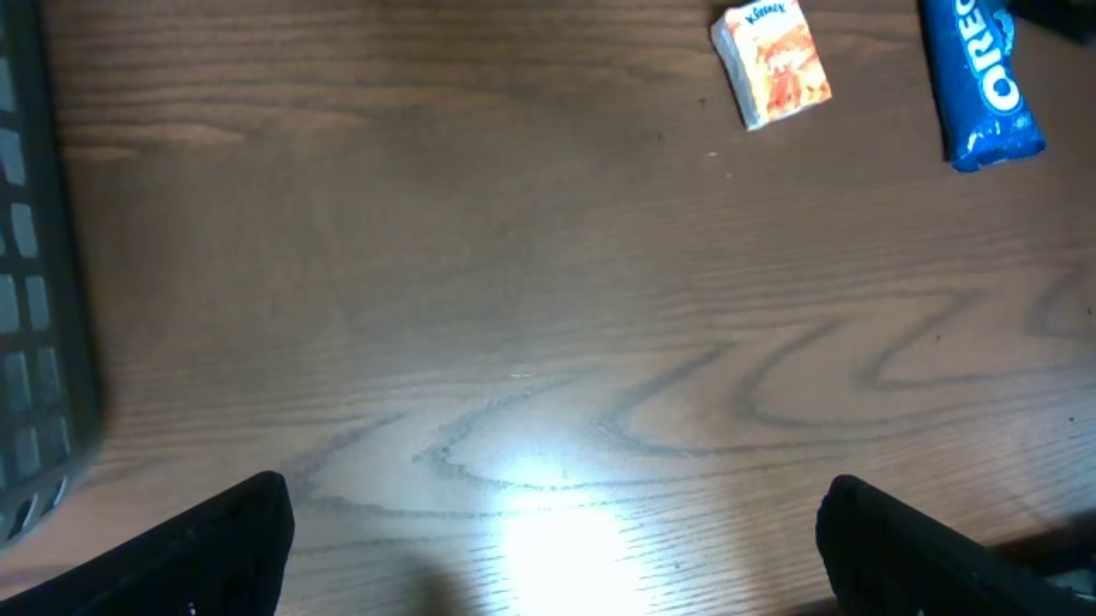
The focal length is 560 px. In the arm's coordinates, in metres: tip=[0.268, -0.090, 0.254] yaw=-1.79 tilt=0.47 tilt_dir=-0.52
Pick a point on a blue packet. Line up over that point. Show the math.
Blue packet: pixel (987, 118)
Spot straight below the gripper: (487, 357)
Offset right in the image ~ 0.330 m
Offset up in the image ~ 0.162 m
Image right, in the arm's axes = (cos(yaw), sin(yaw)) = (cos(-1.79), sin(-1.79)) = (-0.217, -0.976)
Image up, in the arm's axes = (-sin(yaw), cos(yaw)) = (0.976, -0.217)
Move = offset right * image right + offset up * image up = 0.330 * (-0.217, -0.976) + 0.162 * (0.976, -0.217) = (0.087, -0.357) m
New position = tip + move = (0.268, -0.090) + (0.087, -0.357) = (0.355, -0.447) m
Length of the move = sqrt(0.087**2 + (-0.357)**2) = 0.367 m
Lined up already (within 0.02 m)? 0.367 >= 0.02, so no
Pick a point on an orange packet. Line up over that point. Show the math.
Orange packet: pixel (762, 40)
Spot straight below the gripper: (487, 357)
Offset right in the image ~ 0.166 m
Offset up in the image ~ 0.199 m
Image right, in the arm's axes = (cos(yaw), sin(yaw)) = (cos(-1.79), sin(-1.79)) = (-0.217, -0.976)
Image up, in the arm's axes = (-sin(yaw), cos(yaw)) = (0.976, -0.217)
Move = offset right * image right + offset up * image up = 0.166 * (-0.217, -0.976) + 0.199 * (0.976, -0.217) = (0.158, -0.205) m
New position = tip + move = (0.268, -0.090) + (0.158, -0.205) = (0.426, -0.295) m
Length of the move = sqrt(0.158**2 + (-0.205)**2) = 0.259 m
Lined up already (within 0.02 m)? 0.259 >= 0.02, so no
